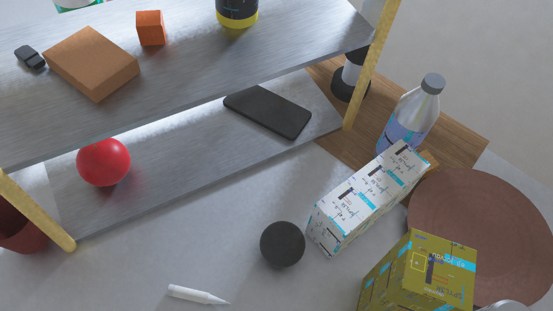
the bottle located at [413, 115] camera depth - 58 centimeters
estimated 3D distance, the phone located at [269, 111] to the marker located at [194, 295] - 34 centimeters
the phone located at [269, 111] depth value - 72 centimeters
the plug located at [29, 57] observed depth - 47 centimeters
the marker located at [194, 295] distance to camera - 55 centimeters
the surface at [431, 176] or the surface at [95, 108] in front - the surface at [95, 108]
